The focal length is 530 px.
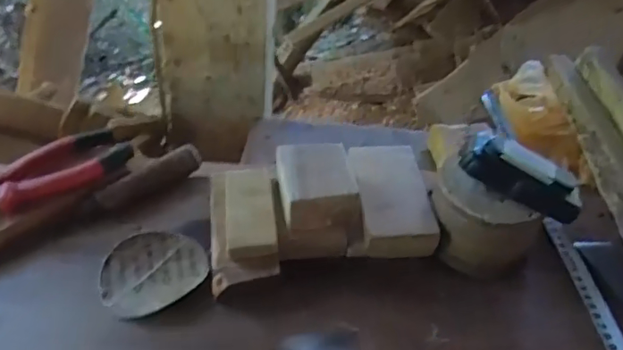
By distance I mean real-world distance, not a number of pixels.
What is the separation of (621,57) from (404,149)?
60.64 inches

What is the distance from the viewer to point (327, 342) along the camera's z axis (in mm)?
376

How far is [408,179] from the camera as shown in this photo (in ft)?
1.728

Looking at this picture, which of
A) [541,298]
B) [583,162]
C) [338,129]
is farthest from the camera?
[338,129]

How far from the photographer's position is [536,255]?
49.4 centimetres

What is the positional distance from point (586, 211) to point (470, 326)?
9.02 inches

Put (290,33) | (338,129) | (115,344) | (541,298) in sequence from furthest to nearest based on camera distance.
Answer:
(290,33), (338,129), (541,298), (115,344)

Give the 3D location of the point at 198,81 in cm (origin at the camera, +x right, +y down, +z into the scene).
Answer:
(-16.4, -13.6, 77.1)

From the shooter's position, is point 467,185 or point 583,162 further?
point 583,162

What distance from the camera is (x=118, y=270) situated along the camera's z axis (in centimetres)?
46.7

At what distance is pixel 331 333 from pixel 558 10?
205.9 centimetres

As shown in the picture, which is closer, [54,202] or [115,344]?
[115,344]

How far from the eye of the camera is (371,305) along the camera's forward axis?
1.530ft

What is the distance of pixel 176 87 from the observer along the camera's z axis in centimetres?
79.2

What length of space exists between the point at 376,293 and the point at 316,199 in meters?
0.107

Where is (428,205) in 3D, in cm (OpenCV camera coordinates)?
(11.1, 2.9, 49.6)

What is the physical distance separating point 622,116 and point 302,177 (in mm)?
418

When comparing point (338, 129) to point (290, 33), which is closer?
point (338, 129)

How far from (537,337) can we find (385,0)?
207.7 centimetres

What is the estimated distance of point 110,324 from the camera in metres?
0.432

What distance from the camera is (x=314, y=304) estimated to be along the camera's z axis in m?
0.460

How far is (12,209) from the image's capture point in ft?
1.553

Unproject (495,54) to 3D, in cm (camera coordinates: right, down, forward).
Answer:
(62.2, -40.9, 178.2)
